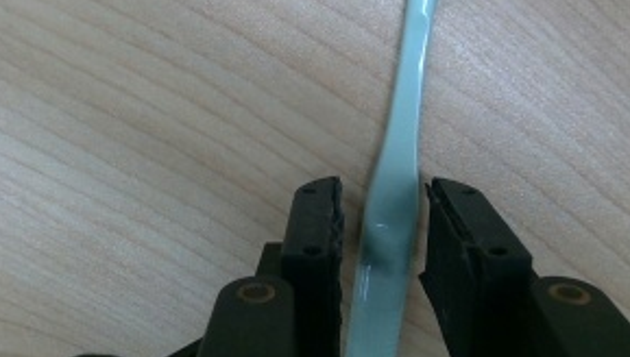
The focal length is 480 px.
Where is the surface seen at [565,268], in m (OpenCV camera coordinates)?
(0.063, 0.023, 0.115)

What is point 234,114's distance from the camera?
4.35 inches

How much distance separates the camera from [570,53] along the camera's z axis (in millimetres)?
105

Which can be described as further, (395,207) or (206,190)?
(206,190)

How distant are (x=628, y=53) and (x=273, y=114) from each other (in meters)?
0.083

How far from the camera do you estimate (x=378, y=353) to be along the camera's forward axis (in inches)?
4.65

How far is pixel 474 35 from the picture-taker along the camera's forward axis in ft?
0.344

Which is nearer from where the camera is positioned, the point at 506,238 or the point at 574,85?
the point at 506,238

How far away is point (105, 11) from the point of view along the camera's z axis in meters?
0.107

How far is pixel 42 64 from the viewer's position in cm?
11.0

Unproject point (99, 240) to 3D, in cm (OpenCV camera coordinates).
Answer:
(-5.2, 1.5, 11.8)

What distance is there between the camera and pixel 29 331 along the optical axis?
12.3 cm

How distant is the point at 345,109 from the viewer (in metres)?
0.109

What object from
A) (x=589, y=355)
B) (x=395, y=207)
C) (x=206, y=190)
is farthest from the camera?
(x=206, y=190)

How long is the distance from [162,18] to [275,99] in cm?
3.0

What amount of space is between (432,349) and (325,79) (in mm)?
74

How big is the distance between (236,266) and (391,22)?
2.69 inches
